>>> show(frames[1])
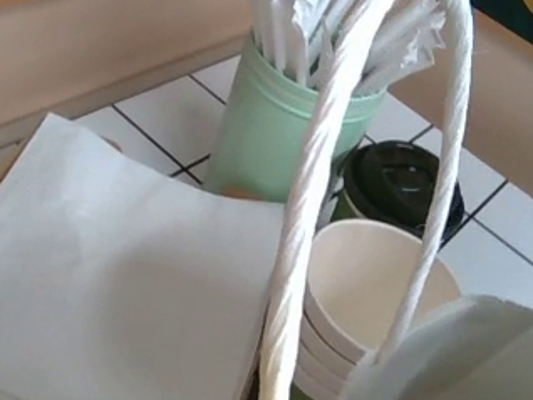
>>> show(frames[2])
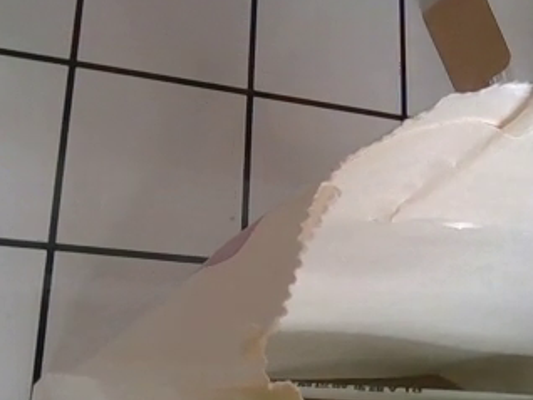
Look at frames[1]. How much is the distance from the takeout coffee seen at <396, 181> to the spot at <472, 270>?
19.0 centimeters
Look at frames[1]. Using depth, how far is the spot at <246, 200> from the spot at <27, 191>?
15.5 centimeters
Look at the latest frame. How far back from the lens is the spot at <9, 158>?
33.2 centimeters
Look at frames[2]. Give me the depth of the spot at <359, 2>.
42.4 centimeters
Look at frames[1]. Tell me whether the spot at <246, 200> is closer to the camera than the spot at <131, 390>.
No
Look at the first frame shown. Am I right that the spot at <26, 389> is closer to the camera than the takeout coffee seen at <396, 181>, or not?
Yes
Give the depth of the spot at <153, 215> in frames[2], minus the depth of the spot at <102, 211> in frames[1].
-10.2 centimeters
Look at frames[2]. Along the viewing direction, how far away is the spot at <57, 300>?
32.3 centimeters
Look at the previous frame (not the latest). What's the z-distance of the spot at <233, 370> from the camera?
39.9 centimeters
